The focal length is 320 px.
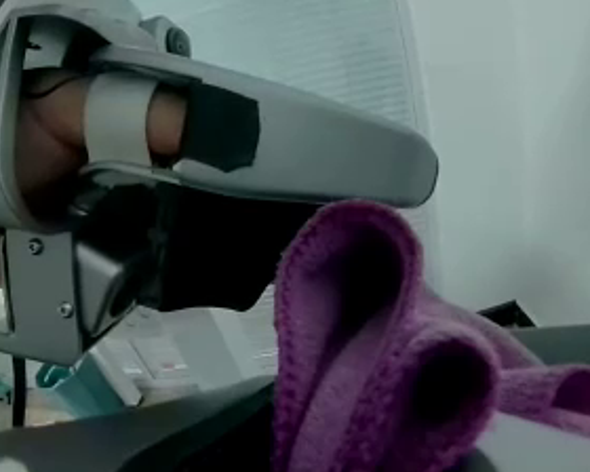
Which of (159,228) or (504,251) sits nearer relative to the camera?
(159,228)

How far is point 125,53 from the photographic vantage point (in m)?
0.075

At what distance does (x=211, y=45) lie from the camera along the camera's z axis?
2.520 ft

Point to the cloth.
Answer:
(380, 378)

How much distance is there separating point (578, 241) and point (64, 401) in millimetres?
1709

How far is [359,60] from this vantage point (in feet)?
2.452

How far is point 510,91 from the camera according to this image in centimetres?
71.5

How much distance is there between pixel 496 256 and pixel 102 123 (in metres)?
1.094

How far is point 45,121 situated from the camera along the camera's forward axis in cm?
8.0

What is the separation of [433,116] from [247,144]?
0.851 meters

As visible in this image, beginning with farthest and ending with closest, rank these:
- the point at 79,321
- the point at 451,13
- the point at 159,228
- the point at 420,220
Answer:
the point at 420,220, the point at 451,13, the point at 159,228, the point at 79,321

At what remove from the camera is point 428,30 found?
0.690m

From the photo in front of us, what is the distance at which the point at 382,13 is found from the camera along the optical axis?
0.691 m

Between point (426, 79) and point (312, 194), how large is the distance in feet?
2.756

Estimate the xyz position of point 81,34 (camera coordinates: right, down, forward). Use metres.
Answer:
(-0.060, -0.054, 0.070)

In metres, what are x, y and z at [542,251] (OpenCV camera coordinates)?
(0.736, 0.055, 0.799)

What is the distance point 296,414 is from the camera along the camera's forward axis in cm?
7.5

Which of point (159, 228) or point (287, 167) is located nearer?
point (287, 167)
